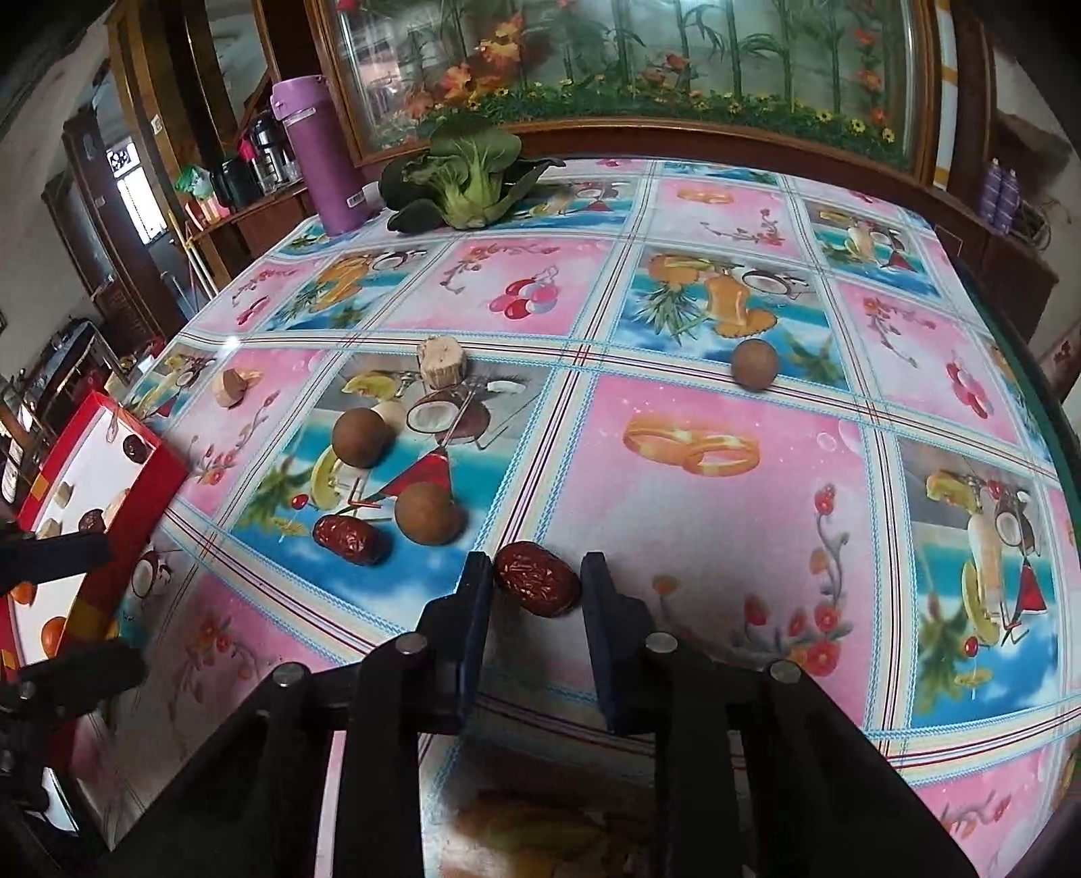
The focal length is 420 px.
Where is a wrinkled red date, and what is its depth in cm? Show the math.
Pixel: (538, 580)
Opposite edges: (504, 546), (569, 608)
Apparent size = sqrt((569 - 504)^2 + (608 - 546)^2) = 90 px
Actual size: about 2.7 cm
Distance from the camera = focal length * actual size / apparent size = 420 * 2.7 / 90 = 12.6 cm
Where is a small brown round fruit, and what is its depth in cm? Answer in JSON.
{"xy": [756, 364], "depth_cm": 15.0}
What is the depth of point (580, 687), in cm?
10.7
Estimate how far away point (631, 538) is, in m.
0.133
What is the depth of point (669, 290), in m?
0.219
